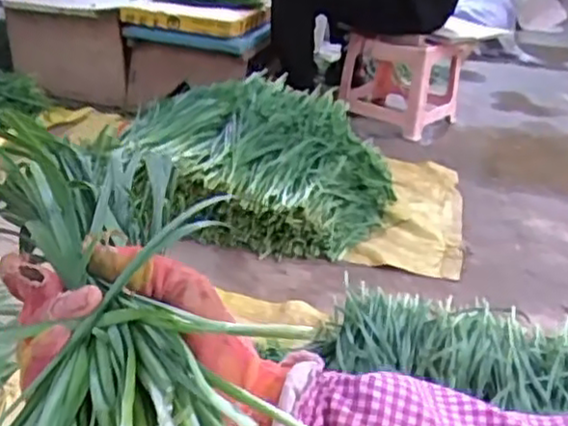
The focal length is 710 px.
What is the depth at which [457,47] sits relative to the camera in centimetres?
205.4

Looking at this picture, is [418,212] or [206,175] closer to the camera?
[206,175]

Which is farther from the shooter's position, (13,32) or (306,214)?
(13,32)

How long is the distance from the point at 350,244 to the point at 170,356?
1108mm

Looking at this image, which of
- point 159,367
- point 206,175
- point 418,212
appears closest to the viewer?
point 159,367

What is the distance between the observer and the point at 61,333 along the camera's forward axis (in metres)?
0.29

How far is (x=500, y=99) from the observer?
94.58 inches

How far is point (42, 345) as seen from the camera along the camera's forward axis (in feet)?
0.94

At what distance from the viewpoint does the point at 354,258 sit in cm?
137.0

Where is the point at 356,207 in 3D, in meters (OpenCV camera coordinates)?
(0.144, -0.009, 1.446)

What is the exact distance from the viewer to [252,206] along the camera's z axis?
1306 millimetres

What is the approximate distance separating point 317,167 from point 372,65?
929 millimetres

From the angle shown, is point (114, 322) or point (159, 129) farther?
point (159, 129)

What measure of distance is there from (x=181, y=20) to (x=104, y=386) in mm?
1578

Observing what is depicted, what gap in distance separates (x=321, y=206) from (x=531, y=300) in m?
0.41

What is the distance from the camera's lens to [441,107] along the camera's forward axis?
6.854 feet

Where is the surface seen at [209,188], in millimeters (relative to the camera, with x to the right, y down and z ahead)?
(-136, -44, 1292)

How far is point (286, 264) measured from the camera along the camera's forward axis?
4.240ft

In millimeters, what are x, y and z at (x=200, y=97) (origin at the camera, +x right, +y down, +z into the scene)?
(-179, -242, 1519)

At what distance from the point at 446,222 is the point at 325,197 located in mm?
334

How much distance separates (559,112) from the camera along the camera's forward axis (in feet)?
7.75

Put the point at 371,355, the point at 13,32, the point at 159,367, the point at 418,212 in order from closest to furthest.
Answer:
the point at 159,367 < the point at 371,355 < the point at 418,212 < the point at 13,32

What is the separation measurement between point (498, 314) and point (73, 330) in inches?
34.12
